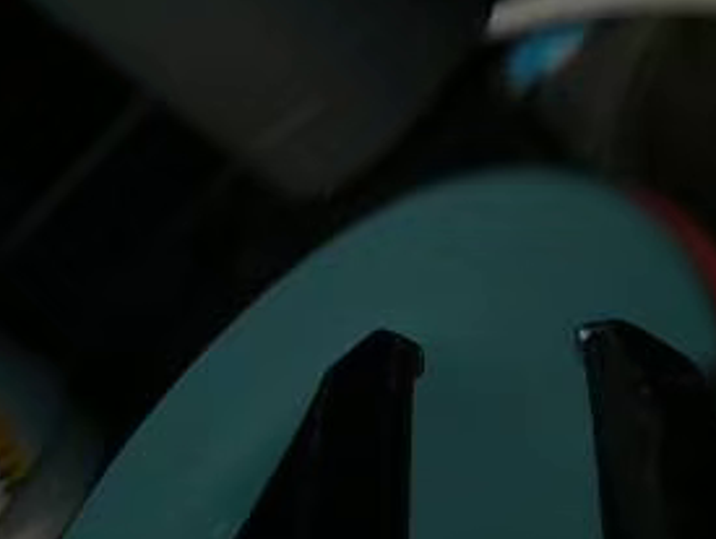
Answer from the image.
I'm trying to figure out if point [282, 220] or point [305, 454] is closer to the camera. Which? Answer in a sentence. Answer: Pretty sure it's point [305, 454].
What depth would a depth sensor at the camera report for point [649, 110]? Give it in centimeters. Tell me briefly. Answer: Roughly 33.7cm from the viewpoint.
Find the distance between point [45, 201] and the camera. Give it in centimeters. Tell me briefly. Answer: 50.4cm or so.
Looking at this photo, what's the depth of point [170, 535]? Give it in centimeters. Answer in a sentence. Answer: Point [170, 535] sits about 28.8cm away.
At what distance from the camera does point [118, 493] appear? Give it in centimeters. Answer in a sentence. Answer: The camera is 30.4cm from point [118, 493].
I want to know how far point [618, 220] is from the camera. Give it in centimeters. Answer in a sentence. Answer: It's roughly 18.8cm from the lens.
